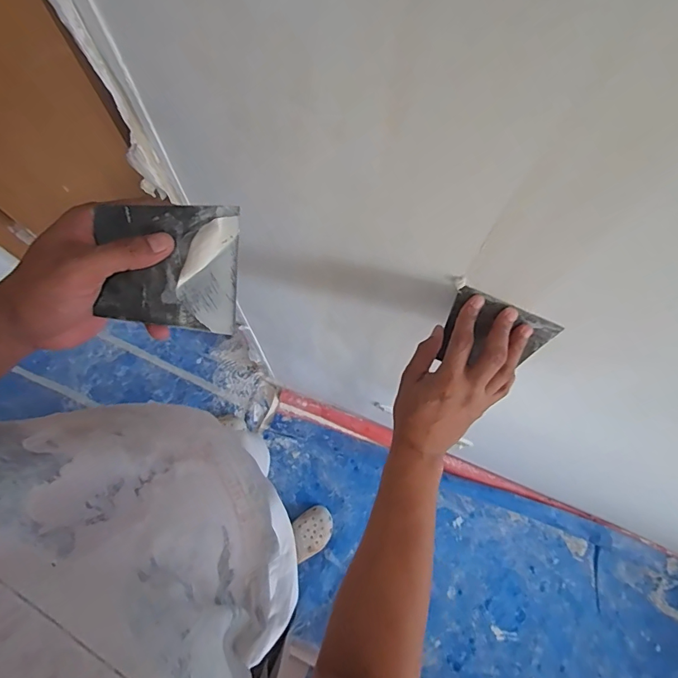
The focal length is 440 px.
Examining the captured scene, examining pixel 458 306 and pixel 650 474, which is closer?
pixel 458 306

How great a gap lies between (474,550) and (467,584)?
0.103 meters

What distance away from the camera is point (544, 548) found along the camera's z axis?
142.3 centimetres

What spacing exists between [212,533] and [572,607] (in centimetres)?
149.6

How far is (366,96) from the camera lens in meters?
0.277

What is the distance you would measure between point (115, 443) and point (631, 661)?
5.693 feet

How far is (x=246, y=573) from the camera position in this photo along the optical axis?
1.319 feet

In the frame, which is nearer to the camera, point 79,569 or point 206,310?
point 79,569

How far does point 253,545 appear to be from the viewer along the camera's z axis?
0.420 m

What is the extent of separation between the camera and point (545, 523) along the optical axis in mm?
1435

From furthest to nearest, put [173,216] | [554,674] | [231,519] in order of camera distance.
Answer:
1. [554,674]
2. [231,519]
3. [173,216]

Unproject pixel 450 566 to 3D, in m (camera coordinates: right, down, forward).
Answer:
(0.356, 0.721, 1.408)

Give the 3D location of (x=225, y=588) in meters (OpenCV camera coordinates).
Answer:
(-0.096, 0.211, 0.375)

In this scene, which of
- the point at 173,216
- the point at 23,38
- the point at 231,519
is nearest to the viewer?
the point at 173,216

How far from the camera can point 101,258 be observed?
294 millimetres

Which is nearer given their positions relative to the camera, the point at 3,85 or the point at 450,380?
the point at 450,380

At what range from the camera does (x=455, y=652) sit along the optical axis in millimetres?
1334

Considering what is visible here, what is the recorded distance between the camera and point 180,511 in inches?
13.80

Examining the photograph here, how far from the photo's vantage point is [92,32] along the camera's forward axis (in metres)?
0.320

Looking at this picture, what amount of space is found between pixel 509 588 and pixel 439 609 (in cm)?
23.1

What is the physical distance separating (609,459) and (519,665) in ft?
2.371

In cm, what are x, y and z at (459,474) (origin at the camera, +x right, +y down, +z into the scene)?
(39.7, 44.6, 146.0)

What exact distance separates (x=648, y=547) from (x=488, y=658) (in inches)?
24.85
